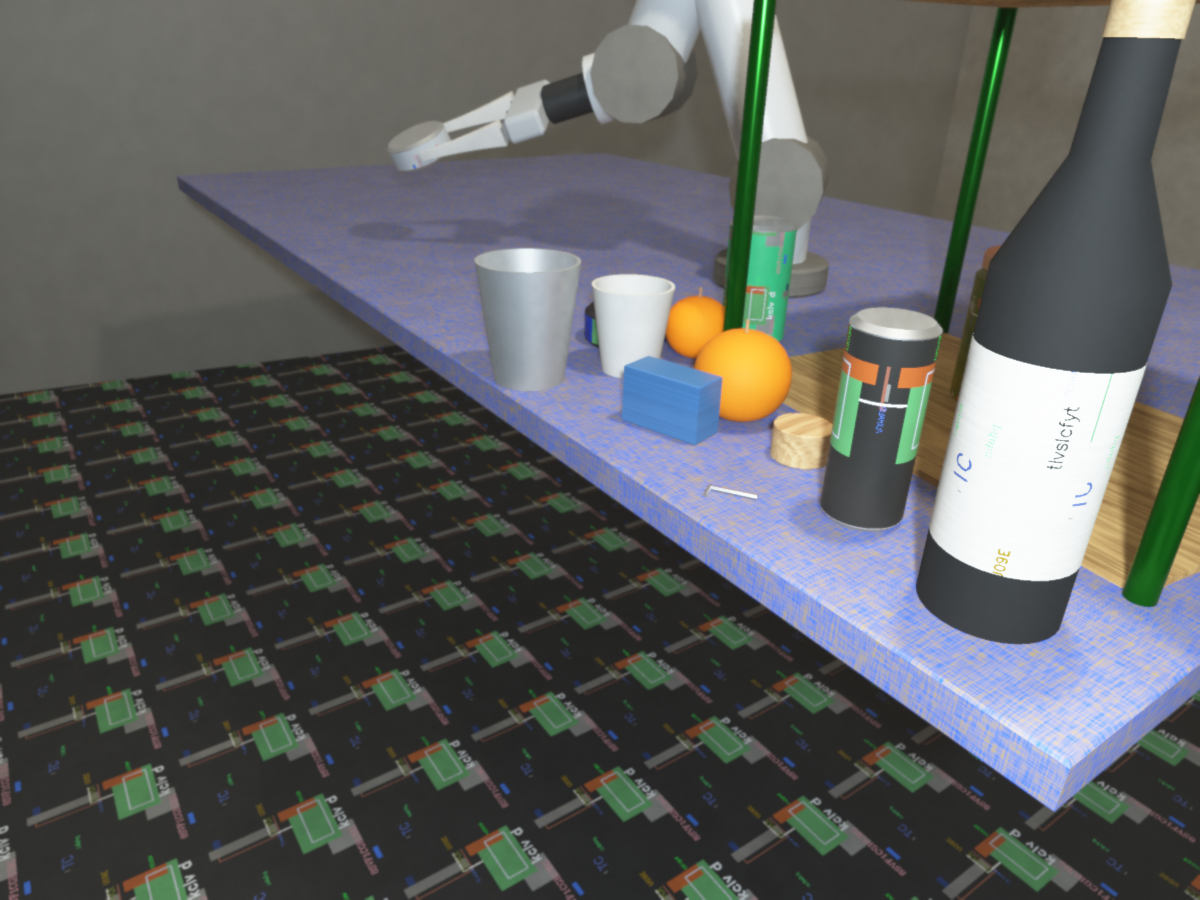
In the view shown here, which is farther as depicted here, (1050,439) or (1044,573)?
(1044,573)

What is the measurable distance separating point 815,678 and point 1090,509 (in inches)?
51.25

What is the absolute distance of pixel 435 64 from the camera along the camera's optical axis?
2979mm

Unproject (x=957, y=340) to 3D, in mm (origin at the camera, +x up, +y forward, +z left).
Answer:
(115, 882, -375)

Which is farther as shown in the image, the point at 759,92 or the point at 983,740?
the point at 759,92

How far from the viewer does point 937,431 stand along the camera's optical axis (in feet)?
2.19

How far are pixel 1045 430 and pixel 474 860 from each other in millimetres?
1129

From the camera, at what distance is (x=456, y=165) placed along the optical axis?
2.04m

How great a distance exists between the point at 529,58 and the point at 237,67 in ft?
3.34

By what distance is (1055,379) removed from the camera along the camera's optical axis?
37.8 cm

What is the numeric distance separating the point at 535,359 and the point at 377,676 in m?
1.08

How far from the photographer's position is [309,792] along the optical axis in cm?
135.2

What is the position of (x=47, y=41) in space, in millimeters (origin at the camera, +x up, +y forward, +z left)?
(1200, 2470, 1623)

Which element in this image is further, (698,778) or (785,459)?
(698,778)

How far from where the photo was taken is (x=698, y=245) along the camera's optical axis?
129.6 cm

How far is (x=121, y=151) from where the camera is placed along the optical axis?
104.74 inches

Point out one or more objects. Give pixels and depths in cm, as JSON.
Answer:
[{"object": "can", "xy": [416, 144], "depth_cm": 111.7}, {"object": "bottle", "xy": [1058, 354], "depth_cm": 37.4}]

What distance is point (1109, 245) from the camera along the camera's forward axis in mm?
357
